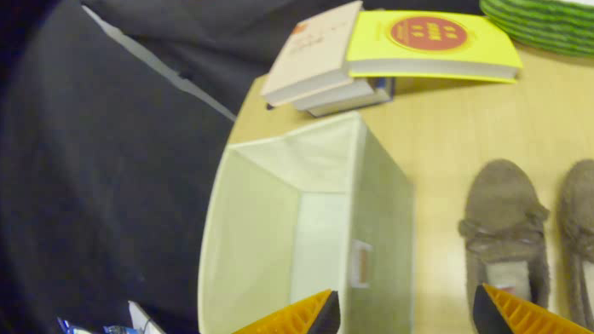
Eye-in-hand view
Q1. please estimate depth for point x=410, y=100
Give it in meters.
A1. 0.445 meters

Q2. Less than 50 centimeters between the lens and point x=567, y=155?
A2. Yep

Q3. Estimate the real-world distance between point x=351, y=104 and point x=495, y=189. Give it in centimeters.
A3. 32.5 centimeters

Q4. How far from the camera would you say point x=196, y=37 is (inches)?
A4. 30.6 inches

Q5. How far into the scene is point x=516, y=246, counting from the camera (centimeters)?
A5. 18.5 centimeters

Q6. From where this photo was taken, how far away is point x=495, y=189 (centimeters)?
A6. 23.7 centimeters

